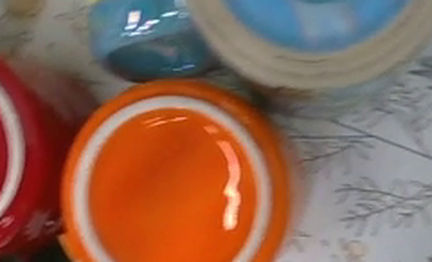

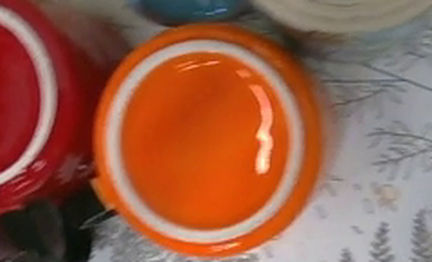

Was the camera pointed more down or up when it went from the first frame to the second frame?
down
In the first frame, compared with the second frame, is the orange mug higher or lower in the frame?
lower
